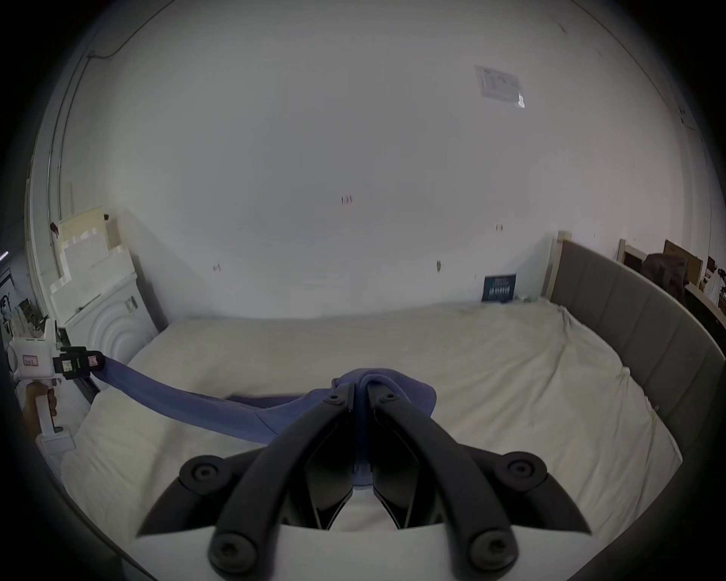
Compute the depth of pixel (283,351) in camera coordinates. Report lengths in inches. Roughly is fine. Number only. 27
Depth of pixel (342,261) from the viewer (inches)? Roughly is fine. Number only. 33
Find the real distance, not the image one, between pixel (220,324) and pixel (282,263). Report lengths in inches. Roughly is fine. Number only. 18
